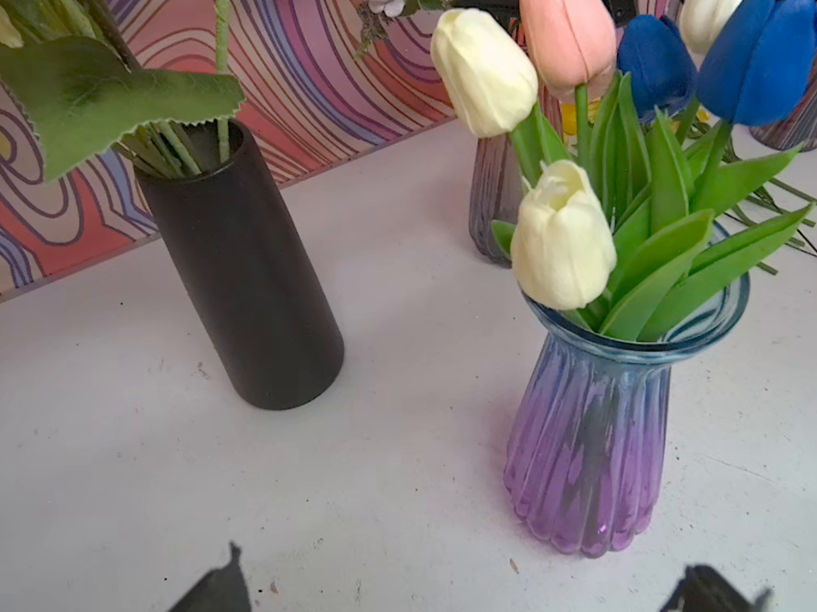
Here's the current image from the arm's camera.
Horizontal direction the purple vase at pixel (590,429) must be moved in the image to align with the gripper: left.
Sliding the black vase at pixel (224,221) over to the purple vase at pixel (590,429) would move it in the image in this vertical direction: down.
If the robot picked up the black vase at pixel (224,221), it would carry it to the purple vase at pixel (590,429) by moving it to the right in the frame.
